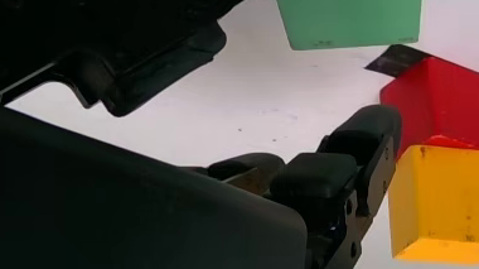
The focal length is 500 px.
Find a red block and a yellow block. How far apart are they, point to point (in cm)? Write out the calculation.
Red block: at (443, 100), depth: about 25.8 cm
Yellow block: at (449, 214), depth: about 23.6 cm
Offset in the image plane: about 5.4 cm
Depth offset = 25.8 - 23.6 = 2.2 cm
Straight-line distance = sqrt(offset in the image plane^2 + depth offset^2) = sqrt(5.4^2 + 2.2^2) = 5.8 cm
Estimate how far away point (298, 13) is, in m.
0.174
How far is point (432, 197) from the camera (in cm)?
24.0
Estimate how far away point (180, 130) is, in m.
0.379
